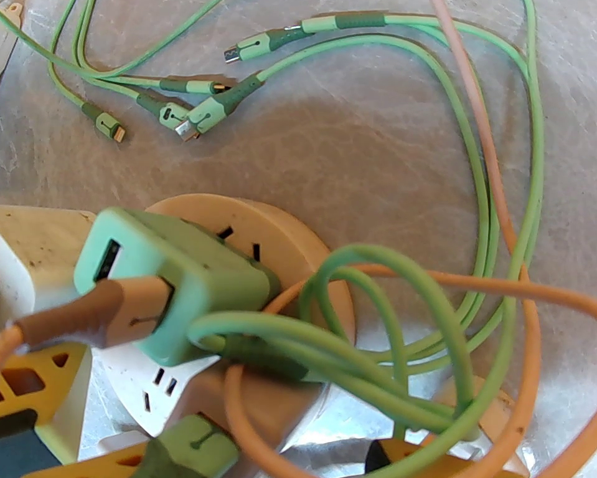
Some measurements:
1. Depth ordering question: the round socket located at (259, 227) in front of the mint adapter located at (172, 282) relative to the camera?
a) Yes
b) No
b
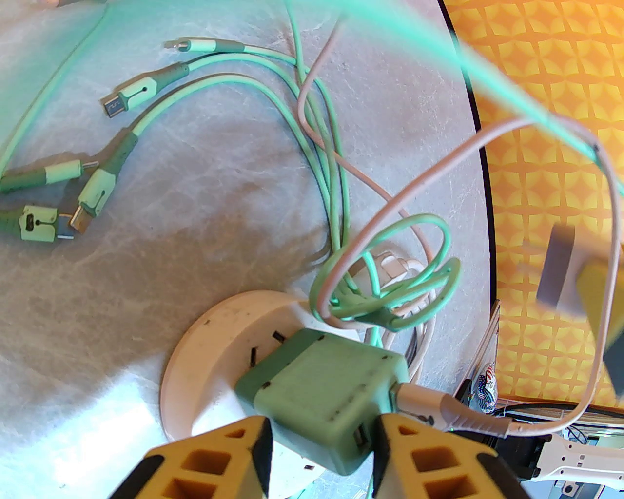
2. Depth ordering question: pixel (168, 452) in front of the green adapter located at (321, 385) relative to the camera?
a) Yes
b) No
a
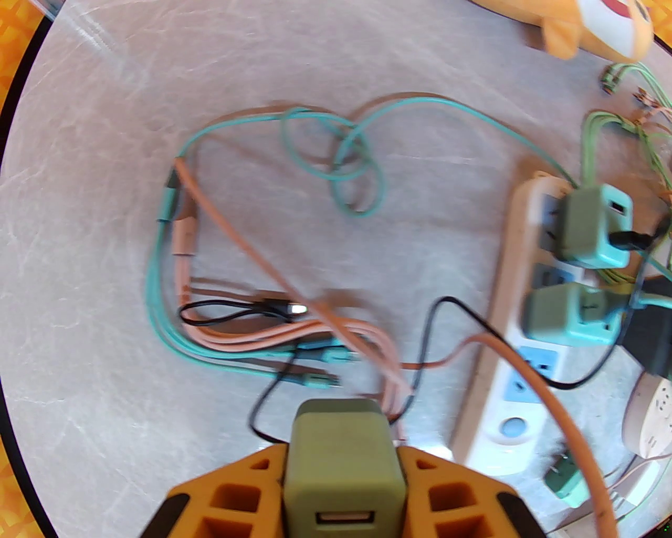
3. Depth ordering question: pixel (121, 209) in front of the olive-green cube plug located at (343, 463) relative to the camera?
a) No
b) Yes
a
